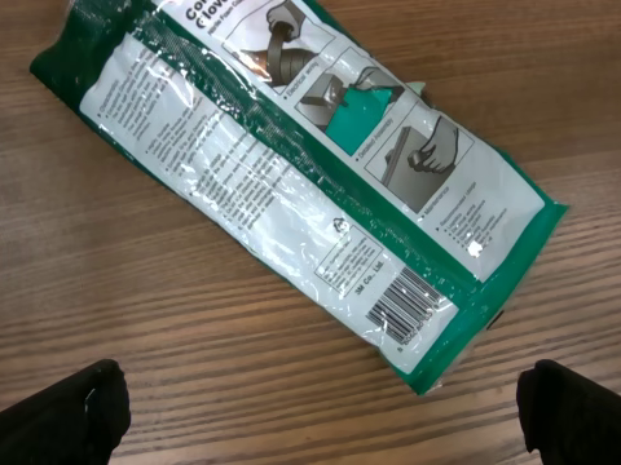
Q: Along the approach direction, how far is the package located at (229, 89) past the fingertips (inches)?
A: roughly 6.0 in
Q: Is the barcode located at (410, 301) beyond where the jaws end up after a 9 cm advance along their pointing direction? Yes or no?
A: yes
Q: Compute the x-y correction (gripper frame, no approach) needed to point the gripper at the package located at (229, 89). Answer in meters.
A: left: 0.051 m, up: 0.044 m
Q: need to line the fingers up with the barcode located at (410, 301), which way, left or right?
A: right
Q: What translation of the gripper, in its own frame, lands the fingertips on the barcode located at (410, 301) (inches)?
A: right: 1.8 in, down: 2.5 in, forward: 4.8 in
